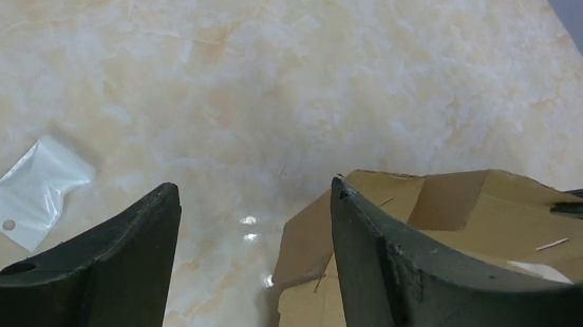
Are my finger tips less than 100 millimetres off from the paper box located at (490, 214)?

No

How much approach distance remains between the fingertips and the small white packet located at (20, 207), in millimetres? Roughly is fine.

Roughly 69 millimetres.

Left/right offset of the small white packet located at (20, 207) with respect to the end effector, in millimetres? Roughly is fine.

About 167 millimetres left.

